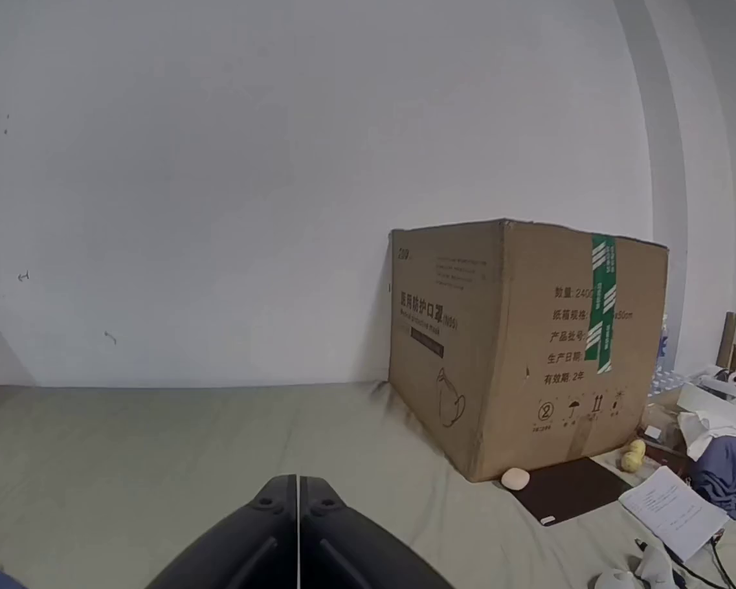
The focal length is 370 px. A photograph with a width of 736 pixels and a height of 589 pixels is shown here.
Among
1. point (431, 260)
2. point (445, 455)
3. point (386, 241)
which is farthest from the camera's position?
point (386, 241)

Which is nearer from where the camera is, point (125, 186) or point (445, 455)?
point (445, 455)

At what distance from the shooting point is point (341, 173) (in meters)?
1.13

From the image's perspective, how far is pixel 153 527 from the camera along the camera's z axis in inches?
17.10

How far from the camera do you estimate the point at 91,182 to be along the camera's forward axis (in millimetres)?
915

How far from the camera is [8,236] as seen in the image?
2.745 ft

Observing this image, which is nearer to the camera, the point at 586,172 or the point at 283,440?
the point at 283,440

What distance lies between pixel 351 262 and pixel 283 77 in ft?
2.11

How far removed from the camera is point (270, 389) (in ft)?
3.57

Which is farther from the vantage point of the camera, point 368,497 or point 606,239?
point 606,239

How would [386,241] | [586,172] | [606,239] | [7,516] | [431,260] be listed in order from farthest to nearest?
[586,172] → [386,241] → [431,260] → [606,239] → [7,516]

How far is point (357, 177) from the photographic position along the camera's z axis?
3.754ft

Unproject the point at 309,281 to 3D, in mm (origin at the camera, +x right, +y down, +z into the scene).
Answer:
(-183, -41, 1145)

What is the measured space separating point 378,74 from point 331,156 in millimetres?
347

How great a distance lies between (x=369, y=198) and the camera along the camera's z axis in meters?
1.16

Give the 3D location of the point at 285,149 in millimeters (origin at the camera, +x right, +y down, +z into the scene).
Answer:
(-240, -454, 1075)

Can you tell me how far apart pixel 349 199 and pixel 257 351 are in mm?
566

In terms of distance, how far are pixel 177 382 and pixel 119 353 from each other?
22.1 centimetres

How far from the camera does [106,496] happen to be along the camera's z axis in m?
0.47

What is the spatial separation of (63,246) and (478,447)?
1.31 meters

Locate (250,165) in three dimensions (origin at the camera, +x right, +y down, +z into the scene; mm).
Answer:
(-347, -405, 1053)

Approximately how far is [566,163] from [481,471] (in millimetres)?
1247

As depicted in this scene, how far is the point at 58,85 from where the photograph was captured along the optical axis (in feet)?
2.71
